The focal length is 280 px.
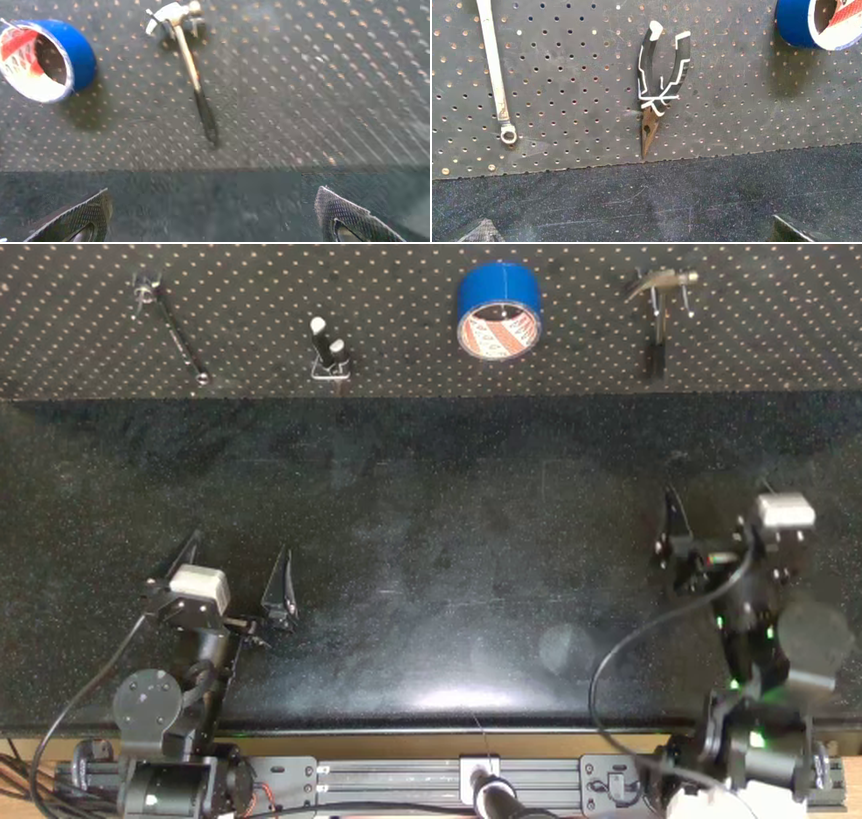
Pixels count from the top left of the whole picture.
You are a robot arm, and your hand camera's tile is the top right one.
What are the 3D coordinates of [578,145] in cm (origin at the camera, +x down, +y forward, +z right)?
(3.1, 35.1, -8.7)

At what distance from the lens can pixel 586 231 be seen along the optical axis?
0.276m

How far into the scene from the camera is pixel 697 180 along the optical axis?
36.4 centimetres

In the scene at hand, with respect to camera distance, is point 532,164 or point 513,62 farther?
point 532,164

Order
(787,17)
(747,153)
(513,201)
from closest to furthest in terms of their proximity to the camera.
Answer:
(513,201) < (787,17) < (747,153)

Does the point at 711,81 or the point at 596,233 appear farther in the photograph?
the point at 711,81

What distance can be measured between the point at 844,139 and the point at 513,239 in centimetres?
48.2

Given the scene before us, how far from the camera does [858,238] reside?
301 mm

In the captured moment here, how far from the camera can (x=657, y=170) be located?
37.5 cm

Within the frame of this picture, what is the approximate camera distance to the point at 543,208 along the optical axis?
29.6 centimetres

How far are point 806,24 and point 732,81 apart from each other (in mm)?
97

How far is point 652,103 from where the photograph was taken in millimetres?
331

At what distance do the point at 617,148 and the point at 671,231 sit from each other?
12.8cm

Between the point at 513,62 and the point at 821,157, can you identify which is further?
the point at 821,157

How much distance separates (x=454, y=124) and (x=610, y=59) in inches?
7.46

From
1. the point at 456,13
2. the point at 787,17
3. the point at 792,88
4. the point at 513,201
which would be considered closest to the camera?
the point at 456,13

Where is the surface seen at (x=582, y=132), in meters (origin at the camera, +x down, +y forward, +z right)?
(0.014, 0.346, -0.081)

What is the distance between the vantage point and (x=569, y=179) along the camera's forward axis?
1.124 feet

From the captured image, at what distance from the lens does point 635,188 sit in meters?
0.339

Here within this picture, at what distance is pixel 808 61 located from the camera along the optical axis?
386 millimetres

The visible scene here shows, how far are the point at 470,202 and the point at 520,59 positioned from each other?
0.542 feet

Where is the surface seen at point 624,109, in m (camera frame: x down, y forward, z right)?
(-0.015, 0.348, -0.028)

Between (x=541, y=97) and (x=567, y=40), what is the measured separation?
0.232ft
